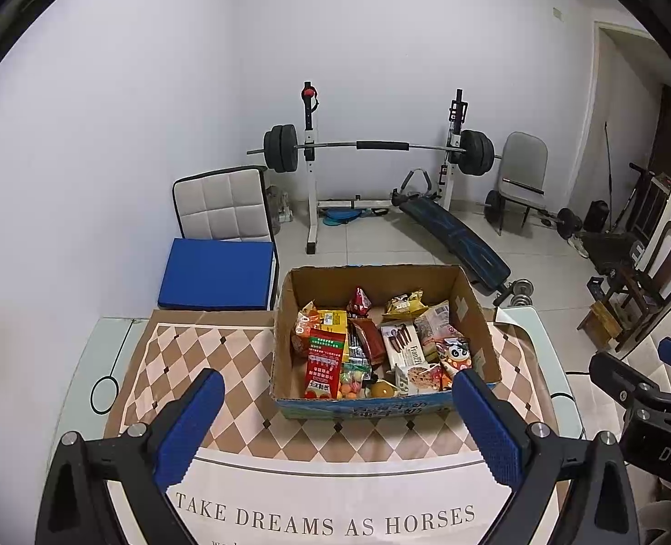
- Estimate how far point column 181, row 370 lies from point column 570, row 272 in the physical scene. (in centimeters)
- 283.6 centimeters or so.
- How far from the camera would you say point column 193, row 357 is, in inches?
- Maybe 19.4 inches.
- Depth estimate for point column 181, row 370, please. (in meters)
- I'd estimate 0.472 meters.
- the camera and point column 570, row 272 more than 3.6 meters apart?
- No.
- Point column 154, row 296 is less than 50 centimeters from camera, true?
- No.
